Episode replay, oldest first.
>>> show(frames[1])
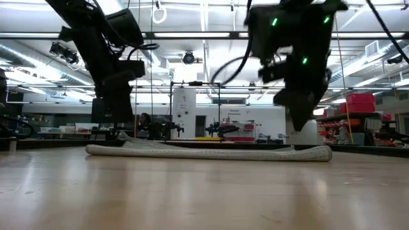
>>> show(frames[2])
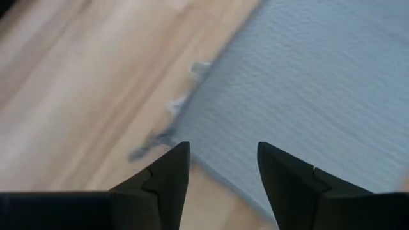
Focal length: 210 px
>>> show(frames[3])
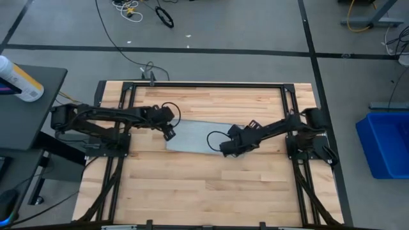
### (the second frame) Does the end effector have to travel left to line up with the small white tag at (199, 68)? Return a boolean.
true

